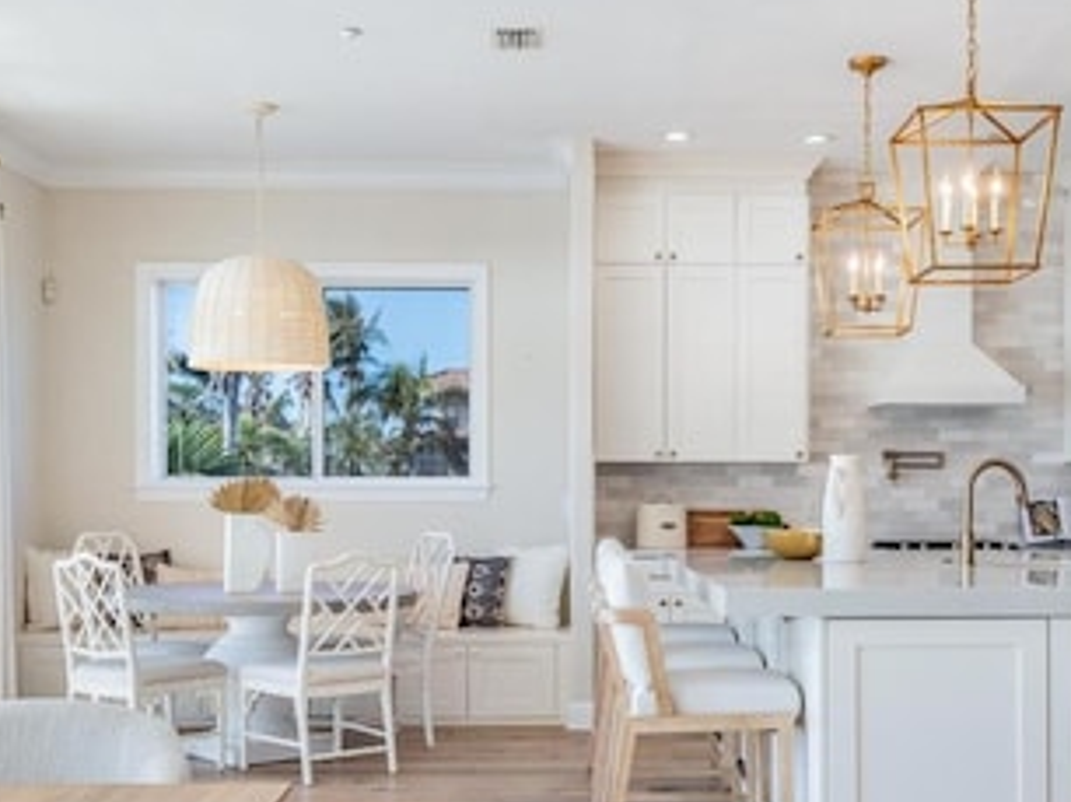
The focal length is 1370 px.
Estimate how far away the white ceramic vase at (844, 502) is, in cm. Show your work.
Opposite edges: (841, 453), (845, 563)
Real size ≈ 34.0 cm
Apparent size = √((845 - 841)² + (563 - 453)²) = 110 px
Distance = focal length · real size / apparent size = 1370 · 34.0 / 110 = 423.5 cm
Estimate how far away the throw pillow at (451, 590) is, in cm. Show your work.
Opposite edges: (459, 557), (448, 632)
Real size ≈ 38.6 cm
Apparent size = √((459 - 448)² + (632 - 557)²) = 76 px
Distance = focal length · real size / apparent size = 1370 · 38.6 / 76 = 695.8 cm
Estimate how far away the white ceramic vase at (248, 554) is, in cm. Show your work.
Opposite edges: (248, 516), (248, 592)
Real size ≈ 30.3 cm
Apparent size = 592 - 516 = 76 px
Distance = focal length · real size / apparent size = 1370 · 30.3 / 76 = 546.2 cm
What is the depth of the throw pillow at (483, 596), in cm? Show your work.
Opposite edges: (489, 555), (484, 628)
Real size ≈ 37.3 cm
Apparent size = √((489 - 484)² + (628 - 555)²) = 73 px
Distance = focal length · real size / apparent size = 1370 · 37.3 / 73 = 700.0 cm
